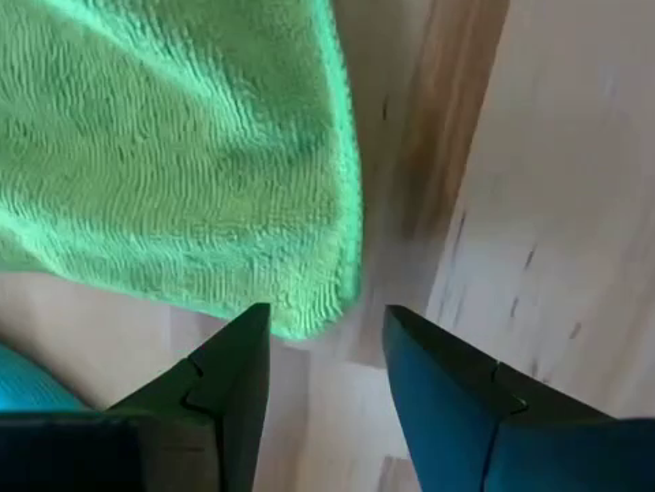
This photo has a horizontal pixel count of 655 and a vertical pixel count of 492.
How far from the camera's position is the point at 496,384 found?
0.07m

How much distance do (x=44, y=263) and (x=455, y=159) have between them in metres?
0.14

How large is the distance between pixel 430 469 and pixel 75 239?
124 millimetres

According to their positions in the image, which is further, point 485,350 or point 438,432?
point 485,350

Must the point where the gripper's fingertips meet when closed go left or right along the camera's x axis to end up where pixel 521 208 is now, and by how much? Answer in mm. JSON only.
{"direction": "right", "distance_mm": 50}

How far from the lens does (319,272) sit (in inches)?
5.11

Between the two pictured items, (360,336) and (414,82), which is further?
(360,336)

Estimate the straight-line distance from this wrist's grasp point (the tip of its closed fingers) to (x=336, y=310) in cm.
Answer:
2.0

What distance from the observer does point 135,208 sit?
5.31 inches

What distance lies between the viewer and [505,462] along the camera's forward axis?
6.0cm

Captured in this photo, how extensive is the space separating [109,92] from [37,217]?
0.05 meters

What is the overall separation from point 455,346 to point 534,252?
57 mm

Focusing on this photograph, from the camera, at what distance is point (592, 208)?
4.69 inches

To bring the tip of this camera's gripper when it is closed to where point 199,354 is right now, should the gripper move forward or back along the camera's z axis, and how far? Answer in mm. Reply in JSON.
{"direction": "back", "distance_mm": 35}

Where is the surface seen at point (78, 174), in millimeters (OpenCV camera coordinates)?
(-80, -23, 136)

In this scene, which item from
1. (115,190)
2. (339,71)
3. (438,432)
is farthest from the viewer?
(115,190)

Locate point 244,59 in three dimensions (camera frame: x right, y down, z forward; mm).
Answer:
(-21, -48, 112)

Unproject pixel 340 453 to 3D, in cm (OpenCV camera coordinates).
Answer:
(0.5, 8.0, 17.0)

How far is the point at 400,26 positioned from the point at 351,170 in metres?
0.04

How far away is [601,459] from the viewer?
1.77 inches

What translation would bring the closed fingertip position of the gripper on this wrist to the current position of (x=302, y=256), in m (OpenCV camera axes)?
(-0.010, -0.017, 0.021)

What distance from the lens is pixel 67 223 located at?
0.450 ft

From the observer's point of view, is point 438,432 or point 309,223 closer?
point 438,432

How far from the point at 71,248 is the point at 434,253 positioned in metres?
0.12

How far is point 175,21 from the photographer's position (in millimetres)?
108

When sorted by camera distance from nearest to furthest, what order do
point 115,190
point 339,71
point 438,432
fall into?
point 438,432 < point 339,71 < point 115,190

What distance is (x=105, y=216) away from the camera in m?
0.14
